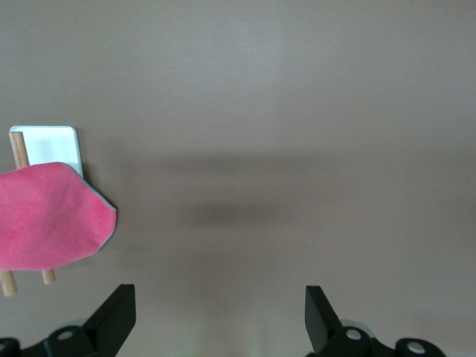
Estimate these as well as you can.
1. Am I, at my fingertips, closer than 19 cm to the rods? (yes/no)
No.
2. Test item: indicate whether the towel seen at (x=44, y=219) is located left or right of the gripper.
Left.
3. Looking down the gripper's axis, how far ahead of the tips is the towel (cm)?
25.6 cm.
